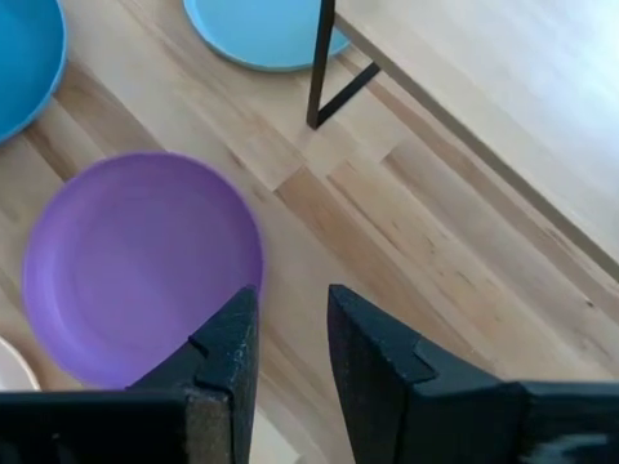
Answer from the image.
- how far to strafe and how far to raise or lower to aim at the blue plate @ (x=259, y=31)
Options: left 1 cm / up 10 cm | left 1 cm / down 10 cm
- left 1 cm / up 10 cm
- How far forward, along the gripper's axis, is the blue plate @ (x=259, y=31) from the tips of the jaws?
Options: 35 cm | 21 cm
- 35 cm
